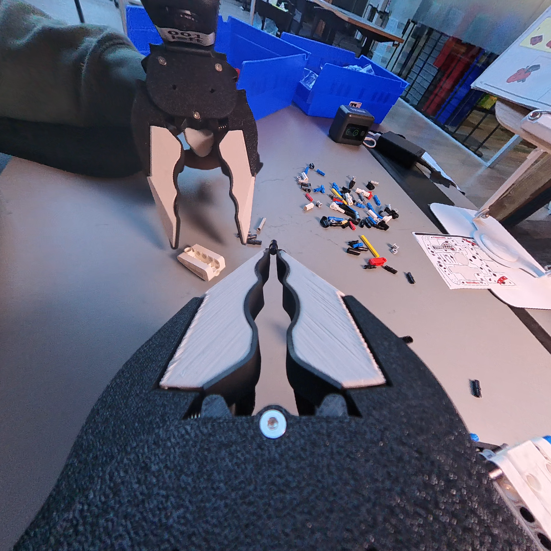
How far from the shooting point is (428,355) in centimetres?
23.6

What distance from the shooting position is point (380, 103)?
24.23 inches

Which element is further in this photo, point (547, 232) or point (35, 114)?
point (547, 232)

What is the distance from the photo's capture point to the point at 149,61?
0.596 ft

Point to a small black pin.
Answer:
[273,245]

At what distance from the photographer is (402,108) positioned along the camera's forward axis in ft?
13.01

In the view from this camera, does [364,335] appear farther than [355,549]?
Yes

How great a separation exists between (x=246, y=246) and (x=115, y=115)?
8.12 inches

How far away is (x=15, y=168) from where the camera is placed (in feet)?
0.80

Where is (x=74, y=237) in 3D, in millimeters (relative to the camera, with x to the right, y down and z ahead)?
(-187, -36, 216)

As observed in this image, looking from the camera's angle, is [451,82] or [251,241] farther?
[451,82]

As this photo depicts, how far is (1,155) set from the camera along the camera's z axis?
0.26 meters

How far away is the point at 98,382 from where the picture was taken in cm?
15.6

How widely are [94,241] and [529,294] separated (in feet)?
1.84

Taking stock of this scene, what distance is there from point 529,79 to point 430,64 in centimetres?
547.8

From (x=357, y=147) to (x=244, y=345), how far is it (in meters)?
0.58

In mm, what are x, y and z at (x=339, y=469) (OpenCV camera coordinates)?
(12, 38, 45)

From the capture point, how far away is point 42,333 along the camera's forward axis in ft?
0.54
